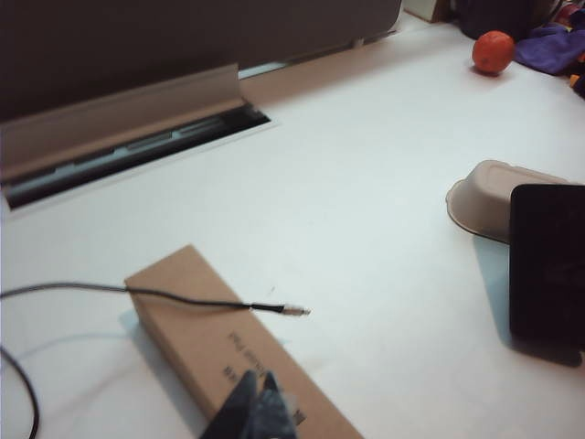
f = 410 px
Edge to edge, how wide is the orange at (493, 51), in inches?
3.1 inches.
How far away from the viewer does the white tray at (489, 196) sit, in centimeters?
49.9 centimeters.
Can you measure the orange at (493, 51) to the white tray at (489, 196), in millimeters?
450 millimeters.
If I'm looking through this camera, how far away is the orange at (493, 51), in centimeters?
80.4 centimeters.
